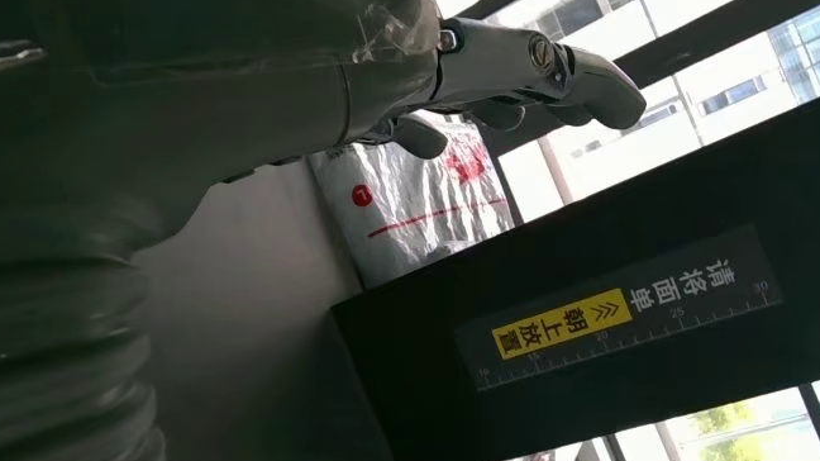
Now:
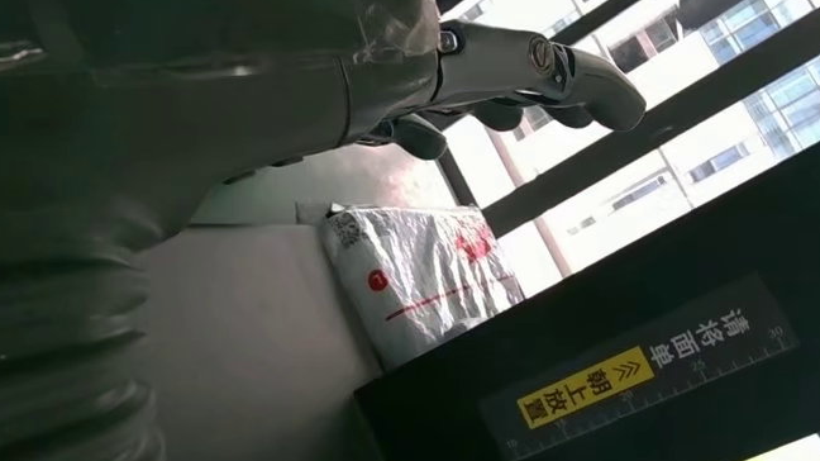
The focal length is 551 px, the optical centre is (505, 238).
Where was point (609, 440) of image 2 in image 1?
[580, 377]
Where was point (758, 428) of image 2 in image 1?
[730, 379]
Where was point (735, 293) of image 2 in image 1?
[725, 243]
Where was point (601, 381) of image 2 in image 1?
[578, 320]
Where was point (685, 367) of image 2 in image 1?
[664, 313]
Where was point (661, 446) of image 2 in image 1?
[631, 387]
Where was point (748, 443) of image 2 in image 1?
[726, 391]
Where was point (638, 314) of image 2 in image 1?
[623, 256]
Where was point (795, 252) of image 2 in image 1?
[794, 206]
